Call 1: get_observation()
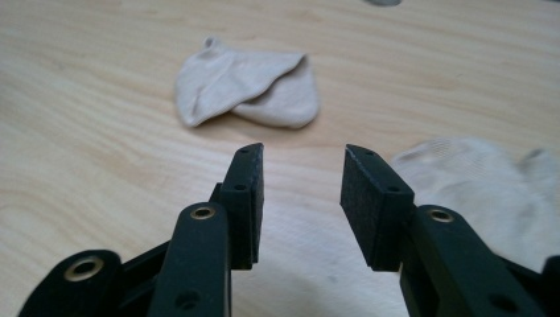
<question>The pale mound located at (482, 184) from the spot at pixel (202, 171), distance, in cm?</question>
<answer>17.2</answer>
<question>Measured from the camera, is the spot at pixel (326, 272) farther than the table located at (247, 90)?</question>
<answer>no</answer>
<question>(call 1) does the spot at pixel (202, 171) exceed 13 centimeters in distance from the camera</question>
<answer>yes</answer>
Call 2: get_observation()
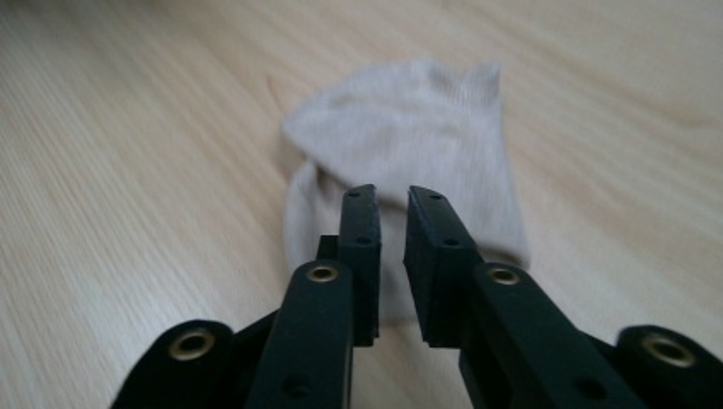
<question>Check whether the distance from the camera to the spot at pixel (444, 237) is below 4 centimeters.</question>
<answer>no</answer>
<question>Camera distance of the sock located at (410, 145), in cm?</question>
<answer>14.2</answer>
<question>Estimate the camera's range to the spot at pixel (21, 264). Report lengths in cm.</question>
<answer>12.7</answer>
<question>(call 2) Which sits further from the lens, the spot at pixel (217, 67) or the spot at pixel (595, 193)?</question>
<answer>spot at pixel (217, 67)</answer>
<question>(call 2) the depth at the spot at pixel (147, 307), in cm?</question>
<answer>12.0</answer>
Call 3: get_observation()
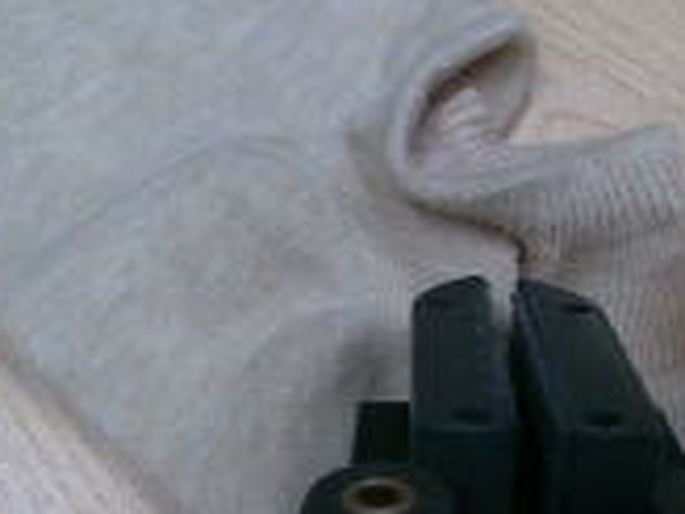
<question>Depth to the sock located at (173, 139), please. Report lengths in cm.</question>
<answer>12.4</answer>
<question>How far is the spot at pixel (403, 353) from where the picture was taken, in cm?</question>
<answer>9.8</answer>
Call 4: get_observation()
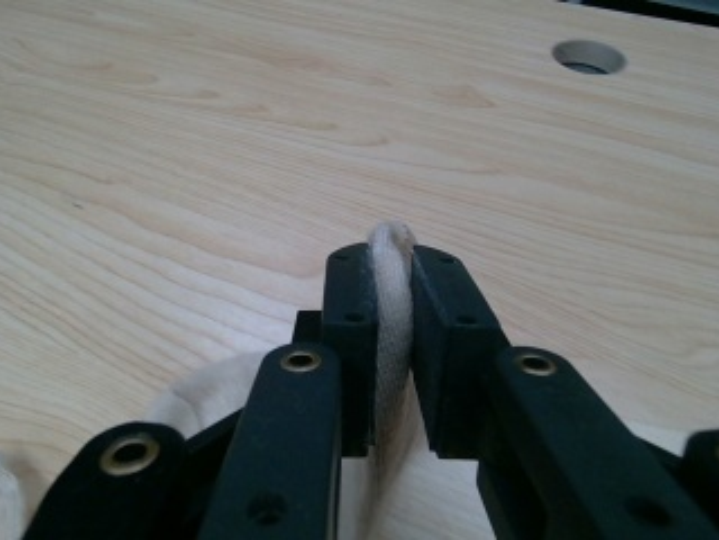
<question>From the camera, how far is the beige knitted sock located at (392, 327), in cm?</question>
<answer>9.4</answer>
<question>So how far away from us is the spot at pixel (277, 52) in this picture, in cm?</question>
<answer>34.5</answer>
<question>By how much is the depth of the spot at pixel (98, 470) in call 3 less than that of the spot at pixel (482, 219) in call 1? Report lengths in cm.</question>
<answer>4.5</answer>
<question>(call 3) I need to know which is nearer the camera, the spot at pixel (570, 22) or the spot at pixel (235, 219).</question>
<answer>spot at pixel (235, 219)</answer>
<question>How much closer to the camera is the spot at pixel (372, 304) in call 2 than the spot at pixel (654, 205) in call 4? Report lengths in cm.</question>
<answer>17.4</answer>
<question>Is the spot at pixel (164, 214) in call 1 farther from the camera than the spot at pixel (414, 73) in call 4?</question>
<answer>no</answer>
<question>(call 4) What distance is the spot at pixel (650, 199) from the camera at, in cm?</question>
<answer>25.2</answer>
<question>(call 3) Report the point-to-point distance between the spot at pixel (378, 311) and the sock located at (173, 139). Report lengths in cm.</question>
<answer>4.1</answer>
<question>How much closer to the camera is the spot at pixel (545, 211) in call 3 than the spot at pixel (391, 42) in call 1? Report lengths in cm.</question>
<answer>17.6</answer>
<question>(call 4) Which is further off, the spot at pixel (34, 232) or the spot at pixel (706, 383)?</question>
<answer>spot at pixel (34, 232)</answer>
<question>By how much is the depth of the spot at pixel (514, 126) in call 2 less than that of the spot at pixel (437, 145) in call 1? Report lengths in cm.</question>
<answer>3.5</answer>
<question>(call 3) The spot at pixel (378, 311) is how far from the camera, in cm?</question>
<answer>10.1</answer>
